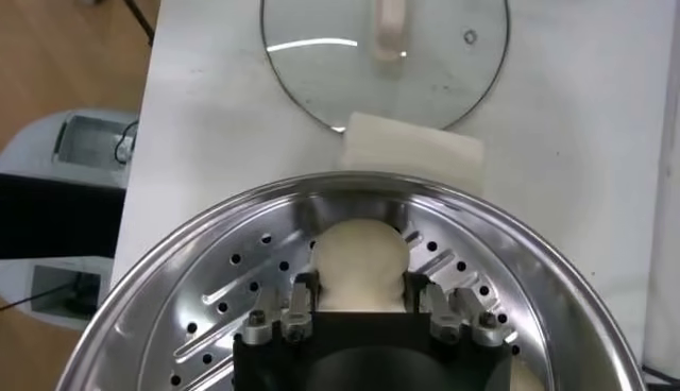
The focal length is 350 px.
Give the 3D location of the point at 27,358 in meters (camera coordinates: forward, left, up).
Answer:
(1.079, 0.987, -0.503)

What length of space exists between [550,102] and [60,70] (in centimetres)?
140.7

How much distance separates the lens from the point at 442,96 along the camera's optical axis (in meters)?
0.391

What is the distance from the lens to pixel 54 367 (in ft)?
3.541

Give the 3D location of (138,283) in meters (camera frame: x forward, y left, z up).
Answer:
(0.166, 0.099, -0.041)

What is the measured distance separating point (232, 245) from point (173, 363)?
0.089m

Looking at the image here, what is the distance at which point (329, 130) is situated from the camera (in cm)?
38.9

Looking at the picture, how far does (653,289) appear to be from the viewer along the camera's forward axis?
38.8 cm

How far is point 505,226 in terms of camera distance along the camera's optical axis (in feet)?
0.547

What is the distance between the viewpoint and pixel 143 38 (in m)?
1.140

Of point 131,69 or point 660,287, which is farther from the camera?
point 131,69

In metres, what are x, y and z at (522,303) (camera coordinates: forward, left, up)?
(0.220, -0.114, -0.068)

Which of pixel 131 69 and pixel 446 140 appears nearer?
pixel 446 140

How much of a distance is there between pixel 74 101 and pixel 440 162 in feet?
4.419

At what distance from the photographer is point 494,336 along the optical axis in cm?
14.3

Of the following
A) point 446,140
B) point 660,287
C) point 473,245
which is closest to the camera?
point 446,140

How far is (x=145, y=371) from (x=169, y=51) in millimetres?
333

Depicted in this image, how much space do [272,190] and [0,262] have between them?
1.050 m

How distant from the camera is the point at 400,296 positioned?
22.6 centimetres

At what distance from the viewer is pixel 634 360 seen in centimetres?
16.6

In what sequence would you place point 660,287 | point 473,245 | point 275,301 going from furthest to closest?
point 660,287 → point 473,245 → point 275,301

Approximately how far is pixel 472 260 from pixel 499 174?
192 mm

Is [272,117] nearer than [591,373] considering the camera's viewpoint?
No
